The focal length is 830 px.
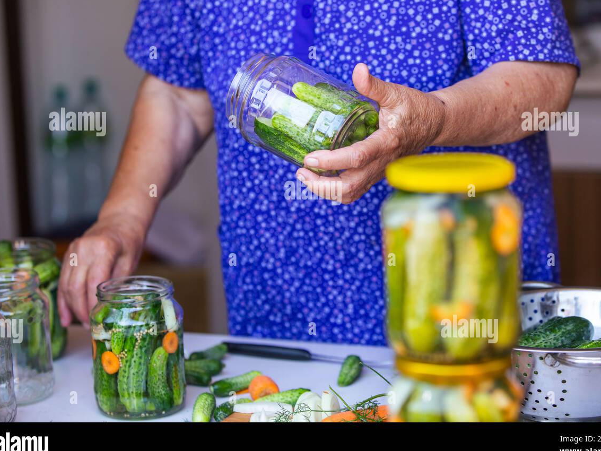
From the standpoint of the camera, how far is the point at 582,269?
2.87 metres

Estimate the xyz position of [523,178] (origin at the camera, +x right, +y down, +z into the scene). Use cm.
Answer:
(38, -8, 139)

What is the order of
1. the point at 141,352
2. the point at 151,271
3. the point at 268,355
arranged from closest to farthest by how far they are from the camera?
the point at 141,352, the point at 268,355, the point at 151,271

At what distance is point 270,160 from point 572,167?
178cm

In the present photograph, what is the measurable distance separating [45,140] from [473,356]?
8.79ft

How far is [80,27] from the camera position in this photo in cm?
311

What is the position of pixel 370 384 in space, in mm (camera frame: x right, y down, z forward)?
(99, 225, 1178)

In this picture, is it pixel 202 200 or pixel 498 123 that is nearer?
pixel 498 123

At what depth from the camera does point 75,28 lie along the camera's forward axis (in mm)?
3108

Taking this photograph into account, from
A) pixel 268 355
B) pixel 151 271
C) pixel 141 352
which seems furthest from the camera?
pixel 151 271

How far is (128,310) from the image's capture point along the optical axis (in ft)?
3.48

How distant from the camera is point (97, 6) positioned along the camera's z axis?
3.09m

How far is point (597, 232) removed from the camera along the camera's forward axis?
112 inches

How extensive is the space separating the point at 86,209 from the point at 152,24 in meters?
1.73

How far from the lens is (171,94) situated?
5.27 ft

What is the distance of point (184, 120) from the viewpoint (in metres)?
1.62

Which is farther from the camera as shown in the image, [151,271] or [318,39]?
[151,271]

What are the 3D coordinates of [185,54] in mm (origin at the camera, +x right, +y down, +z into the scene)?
(-215, -320, 1551)

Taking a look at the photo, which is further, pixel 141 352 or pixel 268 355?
pixel 268 355

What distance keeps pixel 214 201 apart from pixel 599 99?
141 cm

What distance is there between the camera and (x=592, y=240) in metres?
2.85

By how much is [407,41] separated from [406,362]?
30.2 inches
